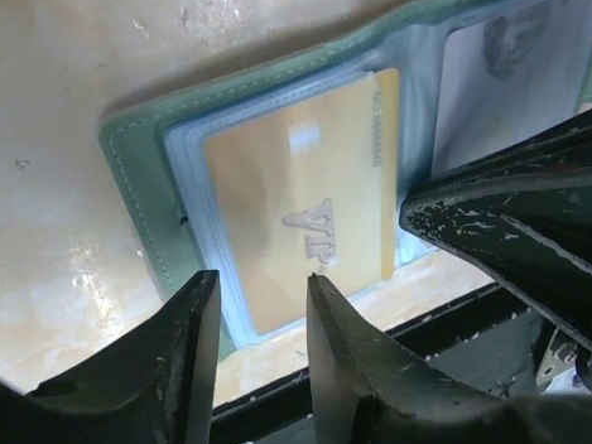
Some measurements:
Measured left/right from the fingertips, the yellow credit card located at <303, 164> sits 0.012 m right.
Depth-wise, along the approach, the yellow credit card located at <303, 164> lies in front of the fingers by 0.025 m.
